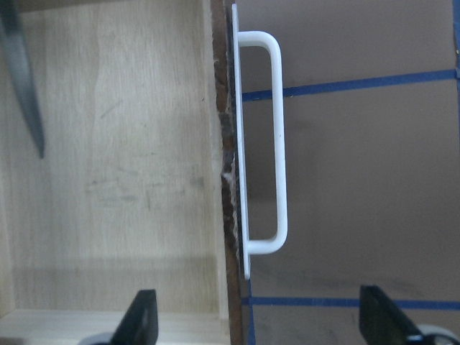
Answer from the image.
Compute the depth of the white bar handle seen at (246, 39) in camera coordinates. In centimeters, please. Roughly 24.2 centimeters.
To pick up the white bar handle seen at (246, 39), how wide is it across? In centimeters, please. The white bar handle seen at (246, 39): about 3.5 centimeters.
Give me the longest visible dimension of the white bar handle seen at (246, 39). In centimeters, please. I make the white bar handle seen at (246, 39) about 16.5 centimeters.
